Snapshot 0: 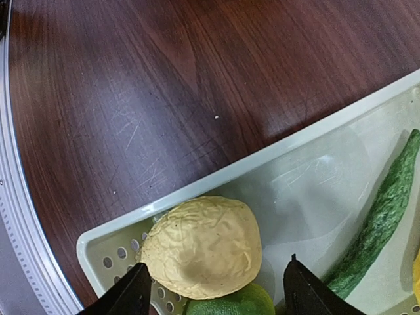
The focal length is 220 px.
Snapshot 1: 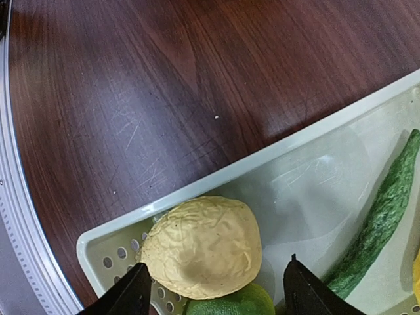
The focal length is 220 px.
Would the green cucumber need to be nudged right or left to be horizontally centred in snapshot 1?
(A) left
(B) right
A
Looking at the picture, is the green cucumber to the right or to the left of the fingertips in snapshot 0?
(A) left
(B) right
B
